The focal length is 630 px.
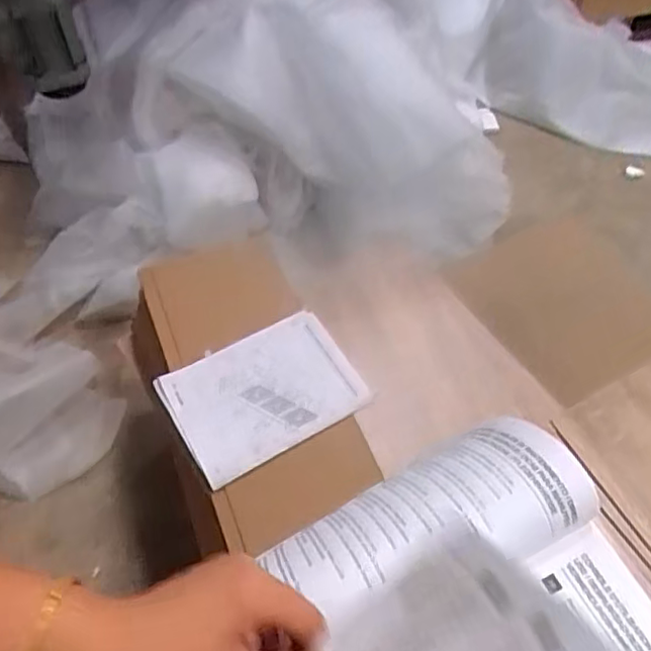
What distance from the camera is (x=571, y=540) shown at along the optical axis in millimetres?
431

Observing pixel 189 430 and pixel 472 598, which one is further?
pixel 189 430

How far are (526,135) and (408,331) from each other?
2.677 feet

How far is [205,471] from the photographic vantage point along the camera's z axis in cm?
89.3

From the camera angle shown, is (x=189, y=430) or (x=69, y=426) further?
(x=69, y=426)

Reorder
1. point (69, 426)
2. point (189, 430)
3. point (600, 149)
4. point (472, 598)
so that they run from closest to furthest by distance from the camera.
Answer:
point (472, 598), point (189, 430), point (69, 426), point (600, 149)

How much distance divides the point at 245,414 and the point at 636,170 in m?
1.391

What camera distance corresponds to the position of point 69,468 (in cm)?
134.4

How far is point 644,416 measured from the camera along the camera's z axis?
486mm

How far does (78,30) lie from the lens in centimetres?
169.4

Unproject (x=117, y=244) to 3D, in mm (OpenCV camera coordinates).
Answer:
(-469, -184, 1428)

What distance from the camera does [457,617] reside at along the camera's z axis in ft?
0.981

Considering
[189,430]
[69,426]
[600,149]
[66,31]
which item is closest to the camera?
[189,430]

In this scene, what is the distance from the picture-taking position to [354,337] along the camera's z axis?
1.276m

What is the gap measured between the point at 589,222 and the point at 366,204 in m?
0.588

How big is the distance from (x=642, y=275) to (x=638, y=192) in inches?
10.72

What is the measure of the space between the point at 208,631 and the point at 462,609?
120 millimetres

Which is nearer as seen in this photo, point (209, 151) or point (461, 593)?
point (461, 593)

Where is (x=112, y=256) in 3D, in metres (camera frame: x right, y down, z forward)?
(-0.490, -0.160, 1.456)

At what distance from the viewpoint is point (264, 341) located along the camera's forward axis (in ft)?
3.391

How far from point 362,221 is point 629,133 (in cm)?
91.2

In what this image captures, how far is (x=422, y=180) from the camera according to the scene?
4.798 feet

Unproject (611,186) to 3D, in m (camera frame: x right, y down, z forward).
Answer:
(0.764, -0.372, 1.692)
